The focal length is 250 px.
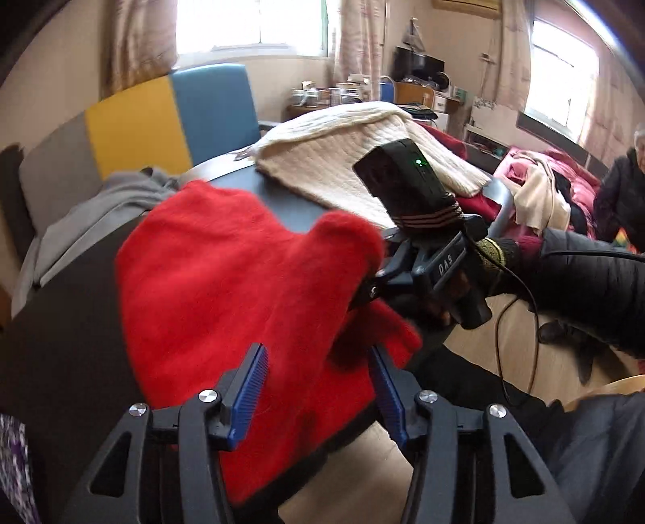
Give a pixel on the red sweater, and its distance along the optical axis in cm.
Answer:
(242, 290), 22.1 cm

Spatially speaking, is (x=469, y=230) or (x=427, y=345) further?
(x=427, y=345)

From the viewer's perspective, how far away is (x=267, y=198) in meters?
0.438

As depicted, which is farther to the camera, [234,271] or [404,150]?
[234,271]

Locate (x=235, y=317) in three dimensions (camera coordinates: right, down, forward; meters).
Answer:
(-0.071, 0.032, 0.205)

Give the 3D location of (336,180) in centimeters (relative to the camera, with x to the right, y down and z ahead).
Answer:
(3.6, -18.8, 44.4)

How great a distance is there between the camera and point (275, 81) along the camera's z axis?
107.1 centimetres

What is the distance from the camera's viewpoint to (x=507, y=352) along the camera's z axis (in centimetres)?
78.2

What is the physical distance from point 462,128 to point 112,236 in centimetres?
283.0

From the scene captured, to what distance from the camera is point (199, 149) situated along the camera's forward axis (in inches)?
32.28

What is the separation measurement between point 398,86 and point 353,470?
89.61 inches

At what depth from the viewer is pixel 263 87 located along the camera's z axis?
96.8cm

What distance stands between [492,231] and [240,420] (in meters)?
0.512

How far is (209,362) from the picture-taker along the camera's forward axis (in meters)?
0.176

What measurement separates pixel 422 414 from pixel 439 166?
48.9 centimetres

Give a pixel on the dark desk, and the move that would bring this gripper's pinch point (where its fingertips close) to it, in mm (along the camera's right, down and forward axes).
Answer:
(290, 198), offset (-50, -187, 312)

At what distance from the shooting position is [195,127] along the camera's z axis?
2.496ft

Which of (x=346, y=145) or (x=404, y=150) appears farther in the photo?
(x=346, y=145)

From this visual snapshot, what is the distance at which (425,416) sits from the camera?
6.7cm
